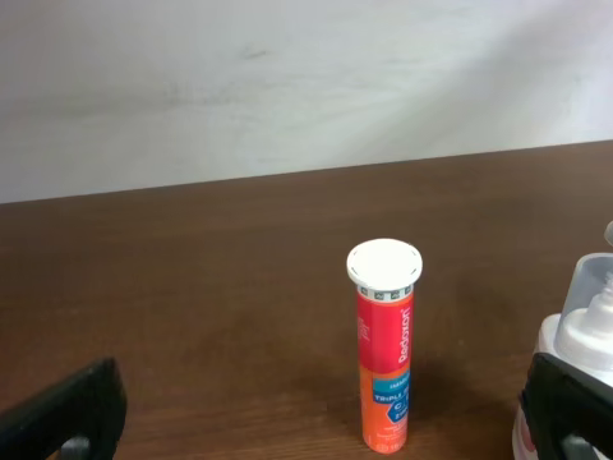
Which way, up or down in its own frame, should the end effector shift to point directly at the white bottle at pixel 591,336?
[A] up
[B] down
[B] down
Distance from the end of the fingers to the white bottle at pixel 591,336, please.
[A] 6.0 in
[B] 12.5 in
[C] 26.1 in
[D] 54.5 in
[A] 6.0 in
